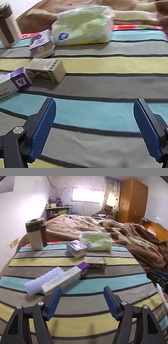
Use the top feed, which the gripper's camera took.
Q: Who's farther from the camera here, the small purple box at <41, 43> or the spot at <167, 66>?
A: the small purple box at <41, 43>
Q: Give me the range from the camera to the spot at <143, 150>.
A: 0.146 m
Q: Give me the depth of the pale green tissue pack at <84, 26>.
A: 0.302 m
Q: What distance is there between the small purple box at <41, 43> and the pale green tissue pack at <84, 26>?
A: 0.102 m
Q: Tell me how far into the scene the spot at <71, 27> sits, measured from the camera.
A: 0.320 m
